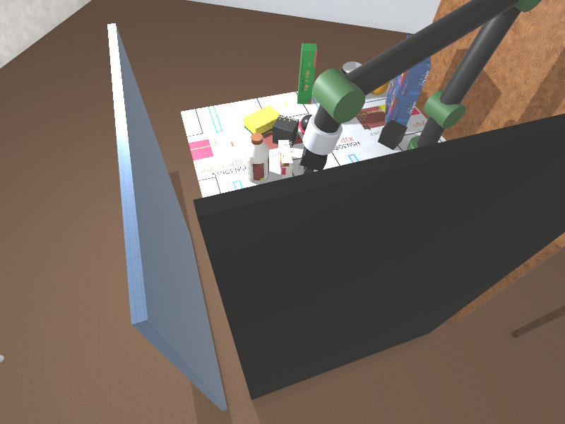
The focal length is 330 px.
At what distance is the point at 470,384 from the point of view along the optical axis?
1353mm

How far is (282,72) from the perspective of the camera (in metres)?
2.614

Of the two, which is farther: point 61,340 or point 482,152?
point 61,340

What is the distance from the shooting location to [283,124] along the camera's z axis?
3.274 ft

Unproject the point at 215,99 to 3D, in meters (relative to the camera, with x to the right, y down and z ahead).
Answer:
(-0.476, -0.803, 2.385)

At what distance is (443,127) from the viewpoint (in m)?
0.903

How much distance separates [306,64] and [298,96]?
117 mm

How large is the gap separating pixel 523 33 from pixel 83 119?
2359 millimetres

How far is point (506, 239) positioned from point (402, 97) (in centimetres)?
52.0

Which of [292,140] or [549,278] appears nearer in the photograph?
[292,140]

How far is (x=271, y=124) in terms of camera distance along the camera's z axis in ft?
3.465

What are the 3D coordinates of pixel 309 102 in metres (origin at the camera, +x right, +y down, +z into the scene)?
(0.094, -0.380, 1.156)

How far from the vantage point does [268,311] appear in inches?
21.64

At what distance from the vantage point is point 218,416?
125.8cm

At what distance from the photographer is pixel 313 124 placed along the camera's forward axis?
689 mm

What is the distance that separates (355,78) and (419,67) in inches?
16.29

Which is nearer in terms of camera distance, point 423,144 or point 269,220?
point 269,220
